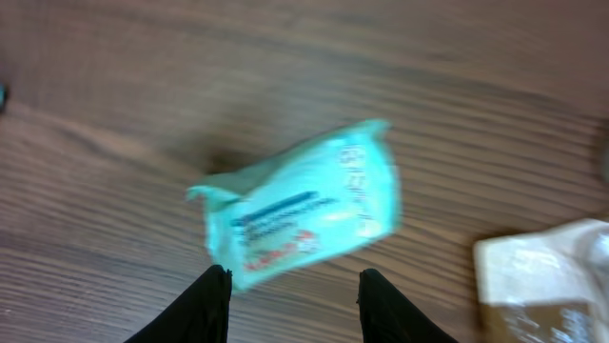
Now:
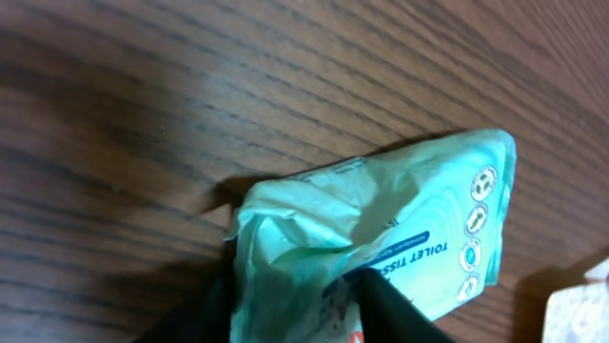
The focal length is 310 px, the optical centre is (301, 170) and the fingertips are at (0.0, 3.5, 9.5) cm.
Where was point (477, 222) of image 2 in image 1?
[354, 181]
